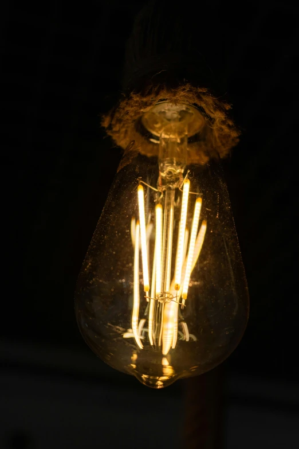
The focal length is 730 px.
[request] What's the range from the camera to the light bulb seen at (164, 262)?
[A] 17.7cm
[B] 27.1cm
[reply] B
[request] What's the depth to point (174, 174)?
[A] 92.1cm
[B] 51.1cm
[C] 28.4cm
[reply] C
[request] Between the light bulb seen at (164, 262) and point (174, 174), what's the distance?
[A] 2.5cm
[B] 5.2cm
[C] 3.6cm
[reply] C
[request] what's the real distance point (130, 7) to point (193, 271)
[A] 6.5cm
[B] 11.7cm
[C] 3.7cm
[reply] B
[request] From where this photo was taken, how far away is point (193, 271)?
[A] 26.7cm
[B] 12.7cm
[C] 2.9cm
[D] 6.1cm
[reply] A
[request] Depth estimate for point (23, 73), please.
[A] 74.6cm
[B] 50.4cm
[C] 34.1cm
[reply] C
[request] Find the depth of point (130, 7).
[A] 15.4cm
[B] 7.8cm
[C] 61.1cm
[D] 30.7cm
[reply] D
